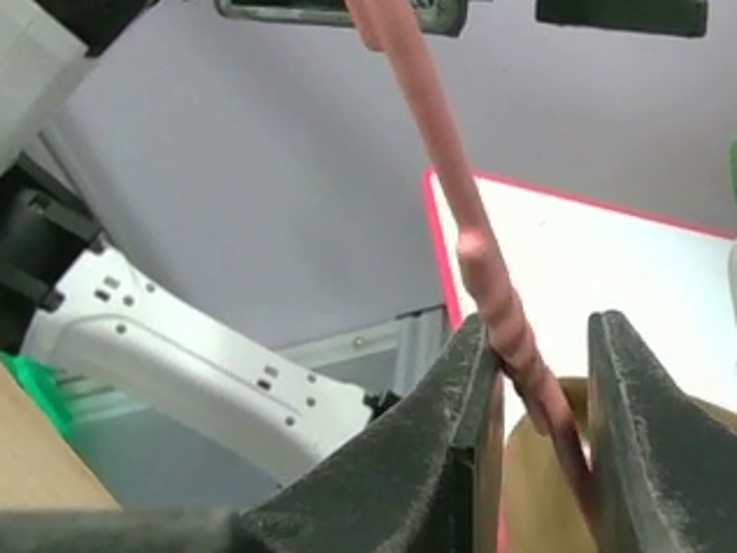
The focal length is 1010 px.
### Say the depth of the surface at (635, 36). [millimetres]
around 759 millimetres

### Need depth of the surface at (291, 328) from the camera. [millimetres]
around 989 millimetres

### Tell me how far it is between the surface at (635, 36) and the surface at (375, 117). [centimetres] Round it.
around 22 centimetres

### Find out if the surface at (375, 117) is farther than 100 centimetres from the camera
no

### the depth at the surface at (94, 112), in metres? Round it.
around 0.87 metres

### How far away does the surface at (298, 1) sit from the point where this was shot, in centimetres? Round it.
around 29 centimetres

